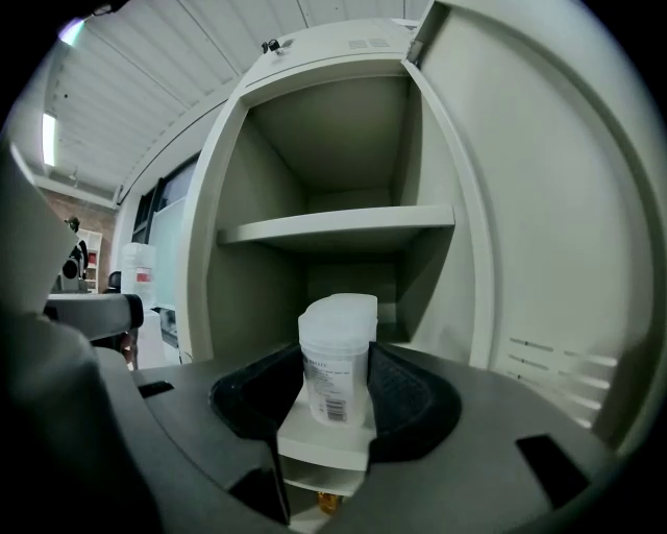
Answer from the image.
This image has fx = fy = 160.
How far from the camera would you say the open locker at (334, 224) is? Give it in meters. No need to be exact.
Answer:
0.16 m
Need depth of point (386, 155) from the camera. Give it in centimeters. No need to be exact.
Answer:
34 cm
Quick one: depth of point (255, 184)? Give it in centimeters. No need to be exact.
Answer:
26 cm
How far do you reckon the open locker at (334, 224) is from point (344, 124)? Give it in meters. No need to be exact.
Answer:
0.25 m
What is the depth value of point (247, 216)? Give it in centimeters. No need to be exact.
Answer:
25 cm
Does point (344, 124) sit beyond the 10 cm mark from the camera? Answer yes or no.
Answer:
yes
